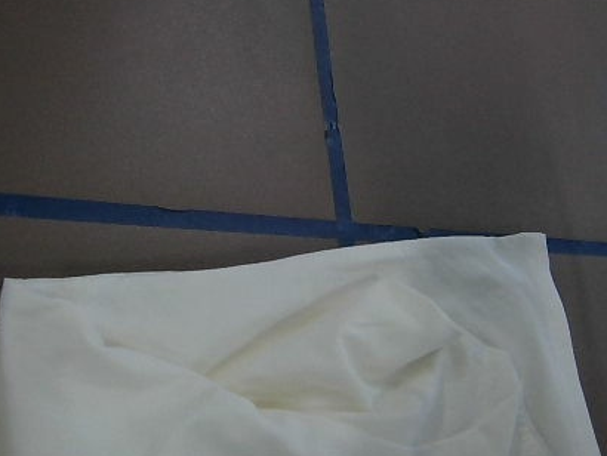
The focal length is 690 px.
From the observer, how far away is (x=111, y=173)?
31.3 centimetres

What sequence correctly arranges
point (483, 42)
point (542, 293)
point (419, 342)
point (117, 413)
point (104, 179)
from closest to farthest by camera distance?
point (117, 413) → point (104, 179) → point (419, 342) → point (542, 293) → point (483, 42)

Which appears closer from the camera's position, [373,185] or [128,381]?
[128,381]

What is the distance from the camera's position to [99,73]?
0.325 meters

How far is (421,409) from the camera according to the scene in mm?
352

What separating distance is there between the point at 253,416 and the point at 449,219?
0.174m

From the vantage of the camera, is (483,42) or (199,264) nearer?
(199,264)

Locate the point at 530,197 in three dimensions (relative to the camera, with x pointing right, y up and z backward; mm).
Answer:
(145, 19, -447)

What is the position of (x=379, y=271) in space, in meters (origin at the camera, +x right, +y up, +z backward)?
(0.040, -0.023, -0.362)

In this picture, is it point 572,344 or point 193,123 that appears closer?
point 193,123

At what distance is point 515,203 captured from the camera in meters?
0.439

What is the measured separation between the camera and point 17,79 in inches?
11.98

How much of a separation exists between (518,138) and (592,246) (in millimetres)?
87

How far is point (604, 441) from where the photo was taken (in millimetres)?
413

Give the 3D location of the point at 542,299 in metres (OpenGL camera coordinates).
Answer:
(0.144, -0.043, -0.420)

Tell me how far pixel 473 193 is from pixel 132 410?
24.4 centimetres

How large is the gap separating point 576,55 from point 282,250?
0.310 metres

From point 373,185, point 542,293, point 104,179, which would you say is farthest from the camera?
point 542,293

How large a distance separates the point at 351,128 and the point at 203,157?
0.096 m

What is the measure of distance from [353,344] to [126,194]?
0.131 meters

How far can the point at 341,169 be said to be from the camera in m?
0.379

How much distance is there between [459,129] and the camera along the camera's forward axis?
435mm

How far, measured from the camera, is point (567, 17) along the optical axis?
0.528m
